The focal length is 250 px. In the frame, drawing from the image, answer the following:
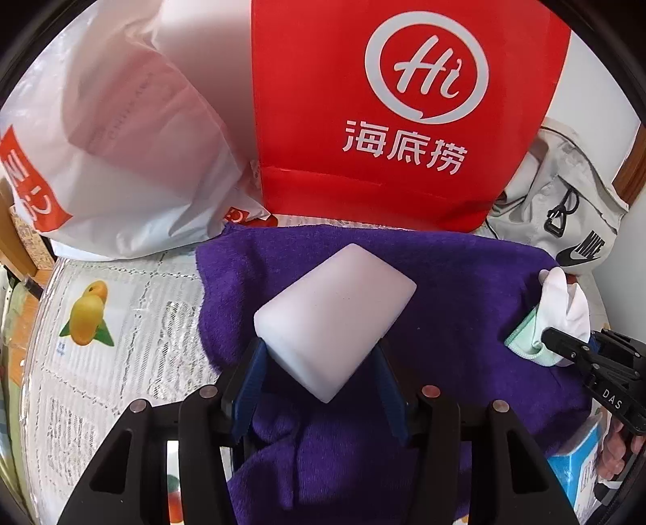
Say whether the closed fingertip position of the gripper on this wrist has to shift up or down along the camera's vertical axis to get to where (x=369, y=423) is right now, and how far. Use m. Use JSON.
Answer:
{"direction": "down", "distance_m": 0.058}

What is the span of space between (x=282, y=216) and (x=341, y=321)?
0.501 feet

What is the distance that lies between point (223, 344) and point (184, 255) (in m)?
0.111

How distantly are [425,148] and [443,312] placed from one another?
132mm

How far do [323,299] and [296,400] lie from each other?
68mm

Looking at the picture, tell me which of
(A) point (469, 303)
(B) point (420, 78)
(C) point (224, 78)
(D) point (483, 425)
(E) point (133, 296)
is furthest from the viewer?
(A) point (469, 303)

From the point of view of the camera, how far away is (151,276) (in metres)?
0.180

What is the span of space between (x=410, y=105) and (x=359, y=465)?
236 millimetres

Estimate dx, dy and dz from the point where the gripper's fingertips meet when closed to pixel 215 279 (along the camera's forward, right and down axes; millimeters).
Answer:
(18, -66, -35)

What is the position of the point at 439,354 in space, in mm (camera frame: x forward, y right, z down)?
(169, 93, 57)

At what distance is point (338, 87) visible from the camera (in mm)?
123

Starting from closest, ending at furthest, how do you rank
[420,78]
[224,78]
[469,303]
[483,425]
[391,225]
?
1. [483,425]
2. [420,78]
3. [224,78]
4. [469,303]
5. [391,225]

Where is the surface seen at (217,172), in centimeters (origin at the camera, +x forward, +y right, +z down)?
(17.4, -8.1, -8.7)

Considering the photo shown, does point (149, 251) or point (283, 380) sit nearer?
point (283, 380)

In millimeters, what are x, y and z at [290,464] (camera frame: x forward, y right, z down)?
(117, -17, 109)

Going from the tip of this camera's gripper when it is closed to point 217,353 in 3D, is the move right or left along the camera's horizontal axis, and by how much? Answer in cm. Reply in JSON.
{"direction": "left", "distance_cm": 5.4}

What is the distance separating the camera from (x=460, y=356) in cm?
16.9

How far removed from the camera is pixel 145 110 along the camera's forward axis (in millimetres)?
92

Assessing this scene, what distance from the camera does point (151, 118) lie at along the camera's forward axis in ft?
0.324

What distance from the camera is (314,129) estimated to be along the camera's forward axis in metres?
0.153

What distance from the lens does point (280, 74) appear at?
117 mm

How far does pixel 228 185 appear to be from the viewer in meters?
0.191

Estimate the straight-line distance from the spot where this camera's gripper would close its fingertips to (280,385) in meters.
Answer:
0.034

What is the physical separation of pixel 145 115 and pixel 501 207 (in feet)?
1.151

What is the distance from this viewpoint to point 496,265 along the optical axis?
207mm

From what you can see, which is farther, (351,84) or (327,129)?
(327,129)

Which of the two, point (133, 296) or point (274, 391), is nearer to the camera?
point (274, 391)
